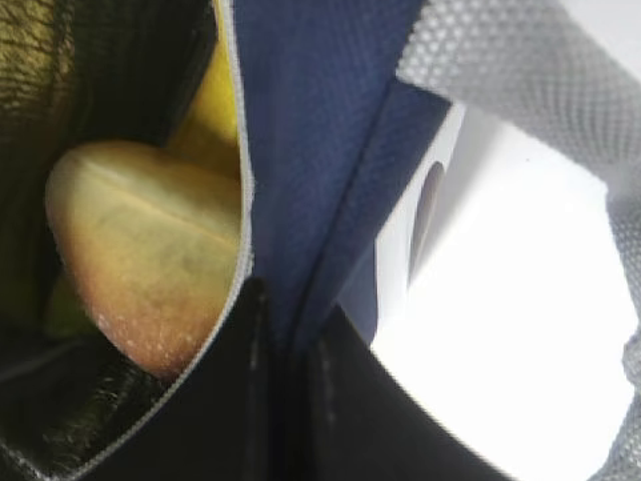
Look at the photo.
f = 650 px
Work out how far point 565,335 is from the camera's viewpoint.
About 30.4 centimeters.

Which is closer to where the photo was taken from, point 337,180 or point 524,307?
Point 337,180.

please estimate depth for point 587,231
About 29.7 centimeters.

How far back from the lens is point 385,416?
About 7.8 centimeters.

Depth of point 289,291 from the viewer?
About 11.2 centimeters.

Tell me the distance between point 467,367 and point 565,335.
About 4.6 centimeters.

